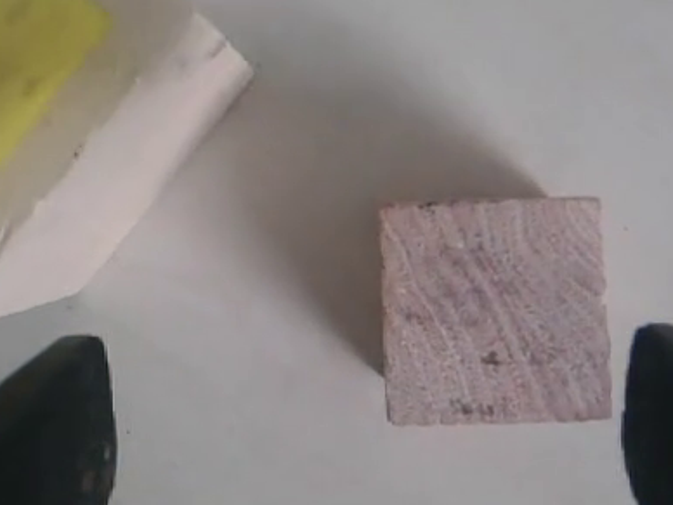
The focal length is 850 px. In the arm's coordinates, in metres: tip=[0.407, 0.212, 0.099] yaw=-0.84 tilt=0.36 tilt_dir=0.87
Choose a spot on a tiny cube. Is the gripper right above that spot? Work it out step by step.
Tiny cube: at (495, 332)
Where the gripper would land: (376, 307)
Error right in the image ≈ 0.026 m
Error up in the image ≈ -0.004 m
Image right, in the arm's axes = (cos(yaw), sin(yaw)) = (cos(-0.84), sin(-0.84)) = (0.667, -0.745)
Image up, in the arm's axes = (-sin(yaw), cos(yaw)) = (0.745, 0.667)
Move = error right × image right + error up × image up = 0.026 × (0.667, -0.745) + (-0.004) × (0.745, 0.667) = (0.014, -0.022) m
Goal = tip + move = (0.407, 0.212) + (0.014, -0.022) = (0.421, 0.190) m
Length of the move = √(0.014² + (-0.022)²) = 0.026 m
Lined up (within 0.02 m)? 0.026 ≥ 0.02, so no
